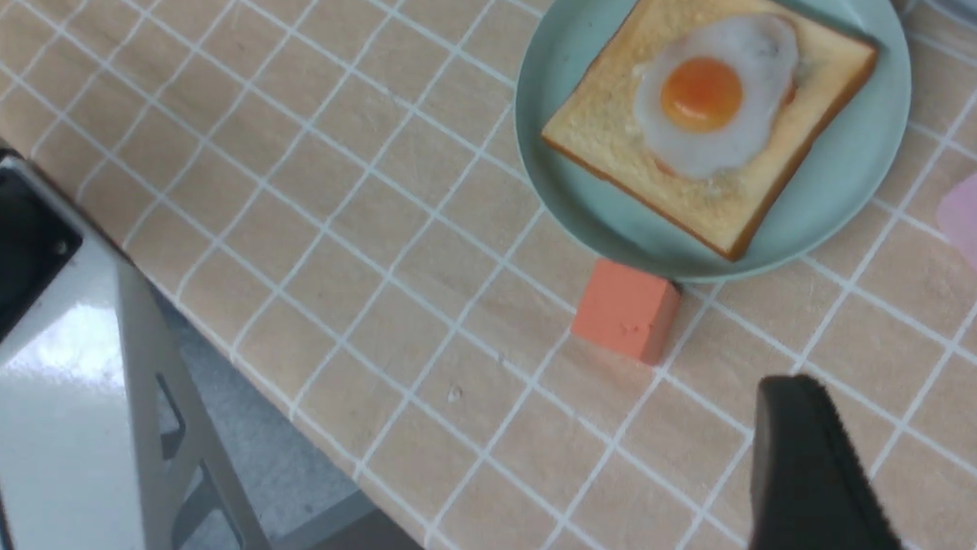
<question>Which of the salmon block near [629, 300] or the toast has the larger y coordinate if y increases downward in the image?</question>
<answer>the salmon block</answer>
<question>Should the robot plan a narrower path for the salmon block near [629, 300] than for the toast?</question>
<answer>yes</answer>
<question>Trimming one side off the image so that the toast is cut out, which side goes, the left or right?</question>
<answer>right</answer>
<question>For a product photo, which of the salmon block near [629, 300] or the toast would need the bigger light tent?</question>
<answer>the toast</answer>
<question>Would a small pan to the right move the toast closer to the edge of the picture?</question>
<answer>no</answer>
